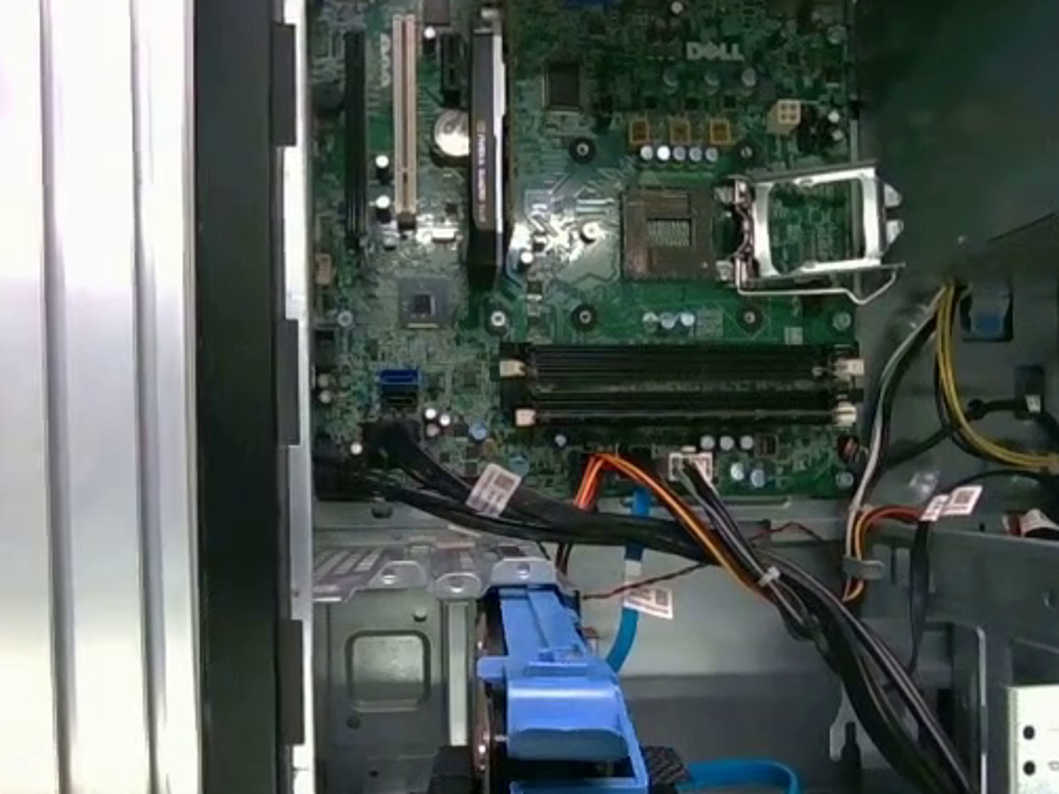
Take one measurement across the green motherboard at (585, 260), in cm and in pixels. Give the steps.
Actual size ~ 20.3 cm
Endpoints: (585, 3), (585, 450)
Size in pixels = 450 - 3 = 447 px
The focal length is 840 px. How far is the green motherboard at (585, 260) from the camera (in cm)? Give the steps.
Depth = focal length * actual size / size in pixels = 840 * 20.3 / 447 = 38.1 cm
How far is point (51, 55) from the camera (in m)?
0.375
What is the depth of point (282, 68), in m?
0.212
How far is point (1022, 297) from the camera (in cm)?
39.6
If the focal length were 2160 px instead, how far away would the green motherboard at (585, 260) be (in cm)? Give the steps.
Depth = focal length * actual size / size in pixels = 2160 * 20.3 / 447 = 98.1 cm
